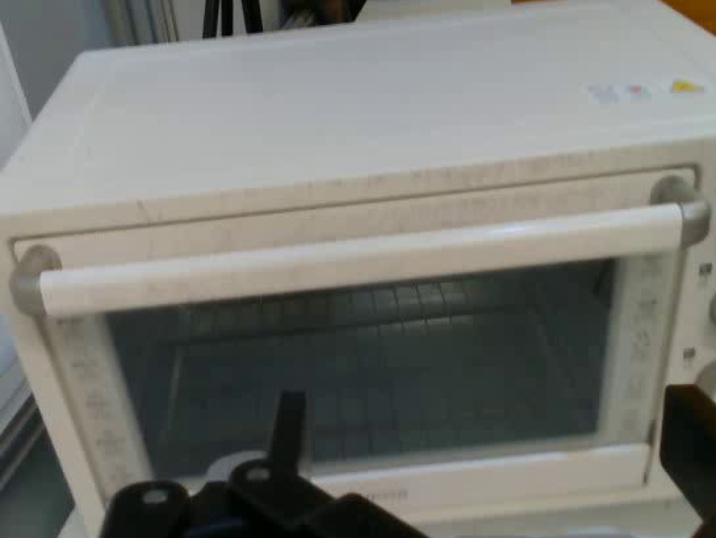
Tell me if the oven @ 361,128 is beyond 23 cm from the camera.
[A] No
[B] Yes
[B] Yes
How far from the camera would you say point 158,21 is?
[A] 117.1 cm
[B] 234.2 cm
[A] 117.1 cm
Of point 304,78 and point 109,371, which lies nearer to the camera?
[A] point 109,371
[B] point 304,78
[A] point 109,371
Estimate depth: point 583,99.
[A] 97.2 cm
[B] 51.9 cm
[B] 51.9 cm
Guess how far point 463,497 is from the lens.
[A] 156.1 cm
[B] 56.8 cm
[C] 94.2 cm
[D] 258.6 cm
[B] 56.8 cm
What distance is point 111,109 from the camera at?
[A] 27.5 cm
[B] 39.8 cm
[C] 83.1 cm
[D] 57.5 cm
[D] 57.5 cm
